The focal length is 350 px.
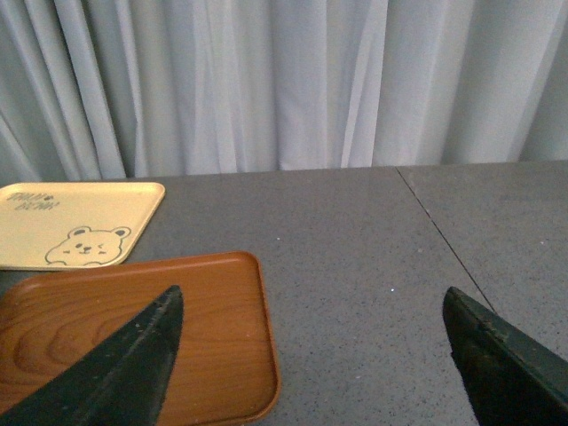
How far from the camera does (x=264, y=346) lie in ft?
1.200

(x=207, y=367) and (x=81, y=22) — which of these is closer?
(x=207, y=367)

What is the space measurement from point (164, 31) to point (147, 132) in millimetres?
178

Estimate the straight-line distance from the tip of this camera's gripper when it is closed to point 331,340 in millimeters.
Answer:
296

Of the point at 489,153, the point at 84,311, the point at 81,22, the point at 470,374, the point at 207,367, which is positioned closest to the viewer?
the point at 470,374

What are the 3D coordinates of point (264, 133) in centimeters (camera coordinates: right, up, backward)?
(-3.9, 15.9, -67.1)

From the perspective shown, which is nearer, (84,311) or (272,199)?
(84,311)

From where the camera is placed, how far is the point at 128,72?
1.891 feet

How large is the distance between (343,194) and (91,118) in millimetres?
464

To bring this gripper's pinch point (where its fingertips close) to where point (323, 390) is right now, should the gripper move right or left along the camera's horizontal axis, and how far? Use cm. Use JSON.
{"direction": "right", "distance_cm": 2.9}

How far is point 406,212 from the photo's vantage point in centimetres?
57.8

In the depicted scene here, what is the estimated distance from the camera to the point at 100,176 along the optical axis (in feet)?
2.273

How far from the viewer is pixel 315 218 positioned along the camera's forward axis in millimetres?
566

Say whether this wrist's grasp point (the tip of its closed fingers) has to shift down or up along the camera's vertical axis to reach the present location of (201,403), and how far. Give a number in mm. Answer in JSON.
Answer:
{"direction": "down", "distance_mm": 145}

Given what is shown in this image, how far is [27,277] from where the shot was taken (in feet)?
1.514

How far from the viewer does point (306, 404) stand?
316mm

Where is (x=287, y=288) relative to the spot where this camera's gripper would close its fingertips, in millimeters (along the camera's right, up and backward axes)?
(-3, -66, -336)

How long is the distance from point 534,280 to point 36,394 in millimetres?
526

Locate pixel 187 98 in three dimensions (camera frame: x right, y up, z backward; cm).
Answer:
(-16.6, 20.3, -60.4)

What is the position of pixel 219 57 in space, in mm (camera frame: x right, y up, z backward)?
(-104, 258, -568)

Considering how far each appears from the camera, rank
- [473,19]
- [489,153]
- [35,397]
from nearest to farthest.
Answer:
[35,397] → [473,19] → [489,153]

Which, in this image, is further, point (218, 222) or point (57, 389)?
point (218, 222)

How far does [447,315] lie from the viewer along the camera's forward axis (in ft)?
0.328

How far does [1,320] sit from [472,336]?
492 mm

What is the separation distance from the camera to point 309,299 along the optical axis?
42.1 cm

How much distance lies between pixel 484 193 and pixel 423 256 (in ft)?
0.793

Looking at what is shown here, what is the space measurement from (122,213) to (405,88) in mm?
527
